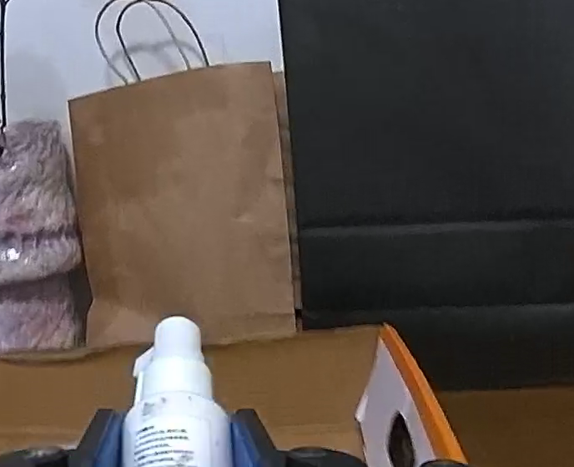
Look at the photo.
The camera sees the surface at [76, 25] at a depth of 60.5 cm.
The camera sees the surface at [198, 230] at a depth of 54.1 cm.
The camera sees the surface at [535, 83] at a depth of 43.2 cm.
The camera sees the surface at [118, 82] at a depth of 60.8 cm.
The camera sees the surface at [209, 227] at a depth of 53.8 cm.
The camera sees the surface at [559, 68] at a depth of 42.6 cm.
